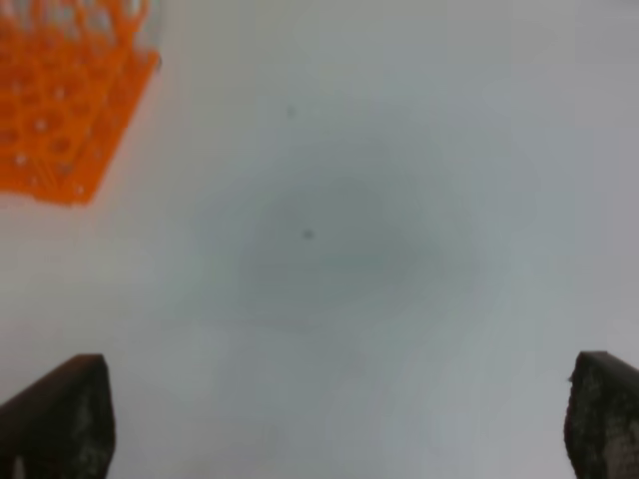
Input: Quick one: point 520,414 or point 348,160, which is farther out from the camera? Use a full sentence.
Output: Of point 348,160 and point 520,414, the more distant from the viewpoint is point 348,160.
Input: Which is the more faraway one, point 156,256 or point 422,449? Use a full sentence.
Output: For point 156,256 versus point 422,449, the deeper object is point 156,256.
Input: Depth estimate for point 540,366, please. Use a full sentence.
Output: The camera's distance to point 540,366 comes out to 0.406 metres.
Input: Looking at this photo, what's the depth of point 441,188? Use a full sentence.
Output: In this image, the depth of point 441,188 is roughly 0.488 metres.
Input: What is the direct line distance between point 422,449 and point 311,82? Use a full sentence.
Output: The actual distance between point 422,449 and point 311,82 is close to 0.328 metres.
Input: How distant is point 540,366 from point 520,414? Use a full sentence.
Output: Point 520,414 and point 540,366 are 0.038 metres apart.
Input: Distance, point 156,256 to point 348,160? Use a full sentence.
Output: The segment joining point 156,256 and point 348,160 has a length of 0.172 metres.
